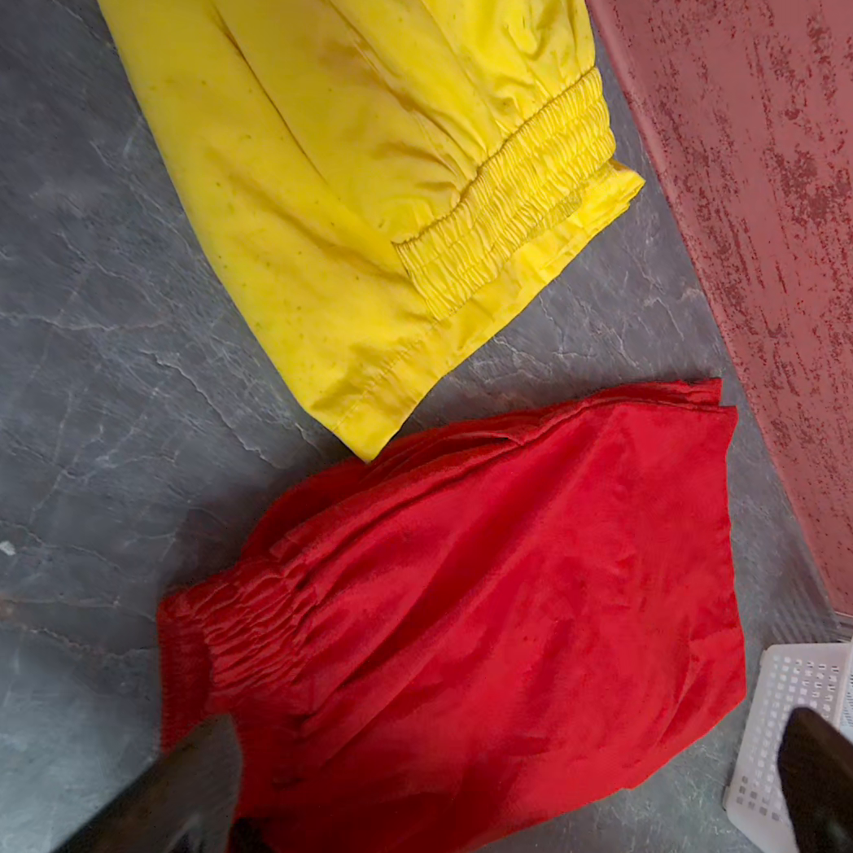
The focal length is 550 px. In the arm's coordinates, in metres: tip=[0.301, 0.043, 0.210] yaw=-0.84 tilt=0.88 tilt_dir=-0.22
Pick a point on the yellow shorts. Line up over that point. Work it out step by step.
Yellow shorts: pixel (370, 89)
Spot straight below the gripper: (175, 558)
Offset right in the picture ~ 0.065 m
Offset up in the picture ~ 0.194 m
Picture right, in the arm's axes = (cos(yaw), sin(yaw)) = (cos(-0.84), sin(-0.84)) = (0.667, -0.745)
Picture up, in the arm's axes = (-sin(yaw), cos(yaw)) = (0.745, 0.667)
Move = offset right * picture right + offset up * picture up = 0.065 * (0.667, -0.745) + 0.194 * (0.745, 0.667) = (0.188, 0.081) m
Target = tip + move = (0.301, 0.043) + (0.188, 0.081) = (0.489, 0.124) m
Distance to move = sqrt(0.188**2 + 0.081**2) = 0.205 m
Already lined up (within 0.02 m)? 0.205 >= 0.02, so no
